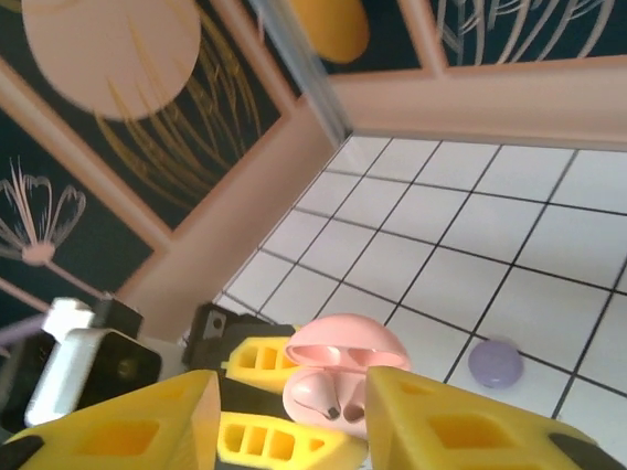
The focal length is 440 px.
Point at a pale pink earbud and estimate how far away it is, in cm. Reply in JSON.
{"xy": [312, 391], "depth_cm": 16.0}
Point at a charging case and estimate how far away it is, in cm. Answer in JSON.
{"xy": [340, 345], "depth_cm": 15.8}
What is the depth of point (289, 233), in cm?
76.7
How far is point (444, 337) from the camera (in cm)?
49.5
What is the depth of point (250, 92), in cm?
78.6
